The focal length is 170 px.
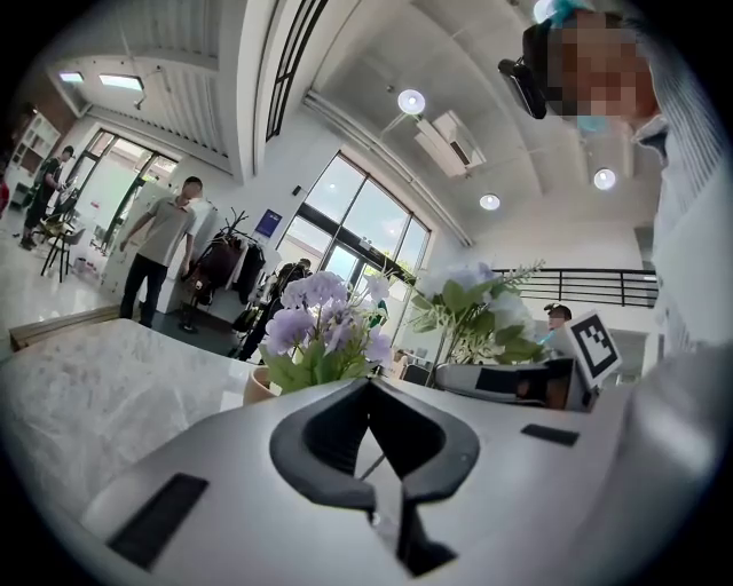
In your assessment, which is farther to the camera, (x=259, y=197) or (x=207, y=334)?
(x=259, y=197)

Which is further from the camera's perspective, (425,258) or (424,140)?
(425,258)

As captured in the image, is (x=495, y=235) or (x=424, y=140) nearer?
(x=424, y=140)

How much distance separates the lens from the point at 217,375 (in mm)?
347

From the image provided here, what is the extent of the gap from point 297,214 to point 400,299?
3395mm

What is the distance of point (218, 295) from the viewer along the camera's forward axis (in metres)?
2.252

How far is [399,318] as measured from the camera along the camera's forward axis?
4.827 metres

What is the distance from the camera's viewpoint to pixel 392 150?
3457 millimetres

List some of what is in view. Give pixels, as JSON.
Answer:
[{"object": "purple flowers", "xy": [326, 330]}]

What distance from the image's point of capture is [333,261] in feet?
12.141

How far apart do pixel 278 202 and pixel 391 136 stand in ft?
10.800

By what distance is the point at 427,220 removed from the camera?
4.843m

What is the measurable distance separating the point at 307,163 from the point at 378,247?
251.3 cm

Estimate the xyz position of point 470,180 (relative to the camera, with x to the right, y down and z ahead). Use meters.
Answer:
(2.967, -3.197, 3.963)

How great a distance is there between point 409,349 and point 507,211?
5.255 metres

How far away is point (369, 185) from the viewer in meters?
4.062

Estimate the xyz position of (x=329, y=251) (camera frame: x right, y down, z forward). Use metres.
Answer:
(-0.783, -0.886, 3.610)

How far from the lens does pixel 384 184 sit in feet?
13.741
